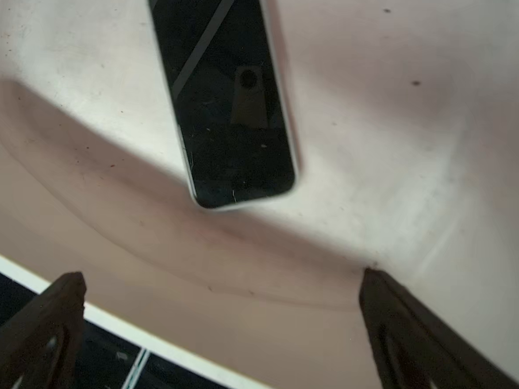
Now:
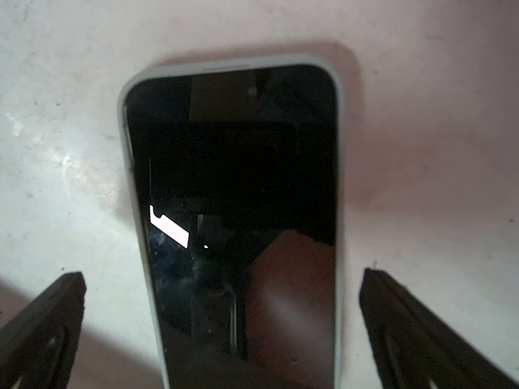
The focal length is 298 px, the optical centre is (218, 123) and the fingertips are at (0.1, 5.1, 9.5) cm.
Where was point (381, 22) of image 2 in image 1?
out of view
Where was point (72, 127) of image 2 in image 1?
[123, 21]
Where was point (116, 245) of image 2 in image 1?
[150, 90]
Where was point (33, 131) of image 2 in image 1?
[103, 27]
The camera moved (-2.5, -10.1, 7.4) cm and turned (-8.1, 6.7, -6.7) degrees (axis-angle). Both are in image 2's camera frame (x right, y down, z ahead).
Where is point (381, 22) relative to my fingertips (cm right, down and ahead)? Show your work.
In image 1: out of view, so can't triangulate
Estimated depth ≈ 9.8 cm
Right of the camera ≈ 5.3 cm
Down from the camera ≈ -3.1 cm
Offset = (right, down, depth) - fingertips = (5.3, -3.1, 9.8) - (0.1, 5.1, 9.5) = (5.2, -8.2, 0.3) cm
Between the fingers? no
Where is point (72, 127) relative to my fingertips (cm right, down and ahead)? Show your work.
In image 1: (123, 21)
Lens distortion: small
Corrected for the turn = (123, 21) rotated by (8.1, -6.7, 6.7) degrees = (92, -49)
Disparity in y = -49 - 127 = -176 px
Pixels from centre = -49 - 123 = -172 px
Depth = (focal length * move down - pixels from centre * move ahead) / disparity = (298 * (-10.1) - (-172) * 7.4) / (-176) = (-3009.8 - (-1272.8)) / (-176) = -1737 / (-176) = 9.9 cm
Right of the camera = (x - centre x) * depth / focal length = (72 - 218) * 9.9 / 298 = -4.9 cm
Down from the camera = (y - centre y) * depth / focal length = (127 - 123) * 9.9 / 298 = 0.1 cm
Offset = (right, down, depth) - fingertips = (-4.9, 0.1, 9.9) - (0.1, 5.1, 9.5) = (-5.0, -5.0, 0.4) cm
Between the fingers? no
